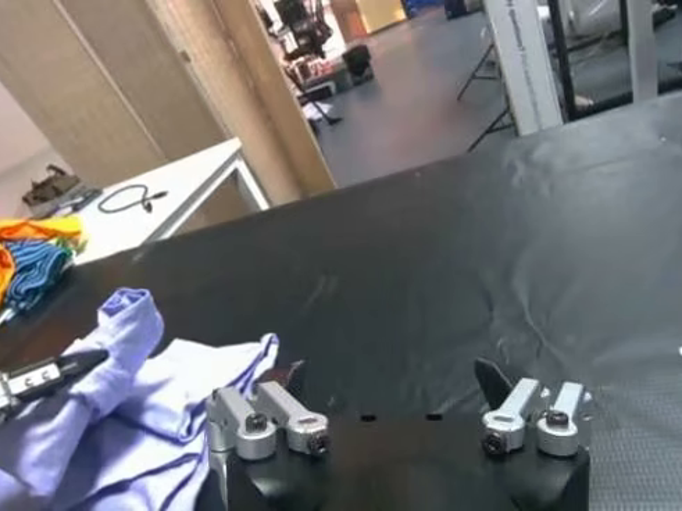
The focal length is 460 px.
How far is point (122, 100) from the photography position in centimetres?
232.7

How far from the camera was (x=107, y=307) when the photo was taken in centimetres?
39.2

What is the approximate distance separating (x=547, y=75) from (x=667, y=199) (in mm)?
939

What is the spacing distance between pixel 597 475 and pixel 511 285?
0.172 metres

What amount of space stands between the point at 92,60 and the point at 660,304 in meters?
2.570

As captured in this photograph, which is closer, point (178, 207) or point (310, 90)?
point (178, 207)

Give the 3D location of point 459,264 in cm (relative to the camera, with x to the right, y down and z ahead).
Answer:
(11.3, 0.9, 43.2)

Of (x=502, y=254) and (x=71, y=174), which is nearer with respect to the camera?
(x=502, y=254)

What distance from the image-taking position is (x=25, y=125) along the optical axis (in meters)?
3.609

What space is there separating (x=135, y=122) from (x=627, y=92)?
2.451 metres

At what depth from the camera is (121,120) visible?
93.89 inches

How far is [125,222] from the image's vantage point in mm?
1145

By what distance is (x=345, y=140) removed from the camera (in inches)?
150.51

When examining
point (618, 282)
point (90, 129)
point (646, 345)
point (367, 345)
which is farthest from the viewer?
point (90, 129)

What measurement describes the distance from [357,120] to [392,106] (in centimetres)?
33.6

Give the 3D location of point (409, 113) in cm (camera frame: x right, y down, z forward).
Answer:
(55.7, -115.4, 369.9)

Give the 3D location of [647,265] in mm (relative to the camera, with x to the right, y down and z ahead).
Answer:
(232, 8, 329)

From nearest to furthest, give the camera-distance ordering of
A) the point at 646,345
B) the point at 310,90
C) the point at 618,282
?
the point at 646,345 → the point at 618,282 → the point at 310,90

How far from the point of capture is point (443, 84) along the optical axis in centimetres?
389.6

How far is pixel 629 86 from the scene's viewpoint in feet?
7.445

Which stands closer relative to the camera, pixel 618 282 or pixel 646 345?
pixel 646 345

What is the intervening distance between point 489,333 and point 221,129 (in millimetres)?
2051

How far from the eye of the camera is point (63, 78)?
230.9cm
